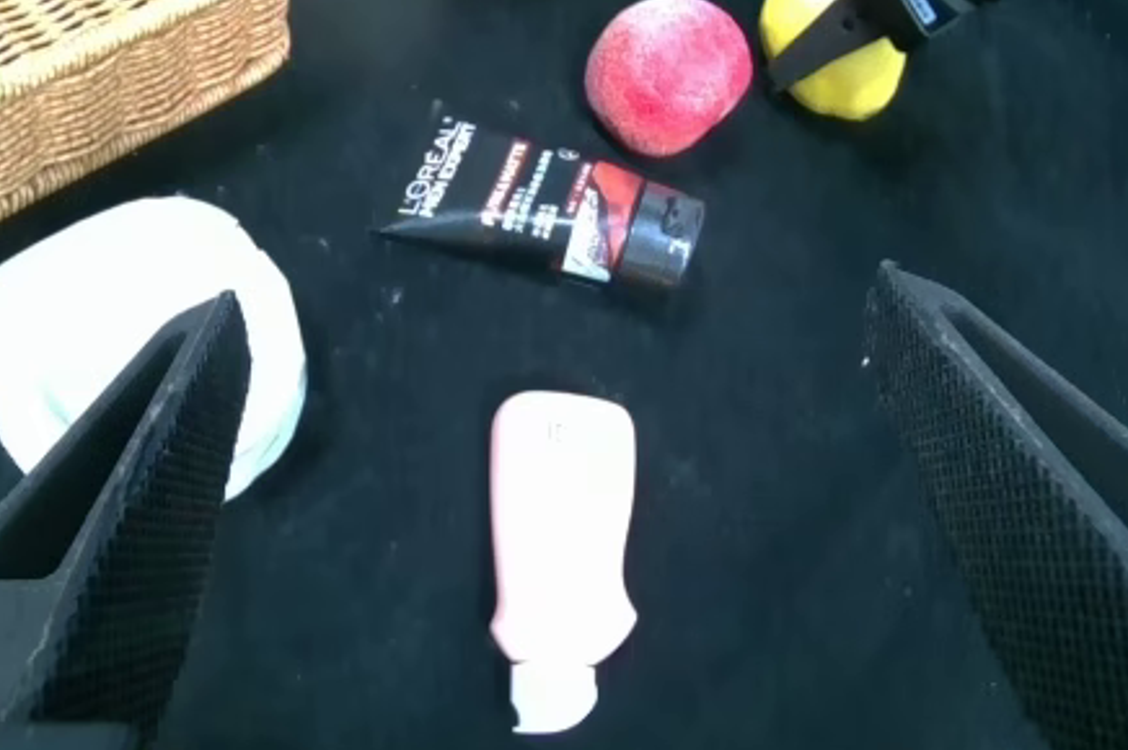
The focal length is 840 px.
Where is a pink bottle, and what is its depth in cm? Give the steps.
Position in the image: (560, 518)
Endpoints: (562, 394), (562, 730)
Apparent size = 730 - 394 = 336 px
Actual size ≈ 11.3 cm
Depth = focal length · actual size / apparent size = 840 · 11.3 / 336 = 28.2 cm
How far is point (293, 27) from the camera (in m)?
0.371
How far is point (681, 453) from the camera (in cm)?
34.8
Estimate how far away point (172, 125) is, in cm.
33.3
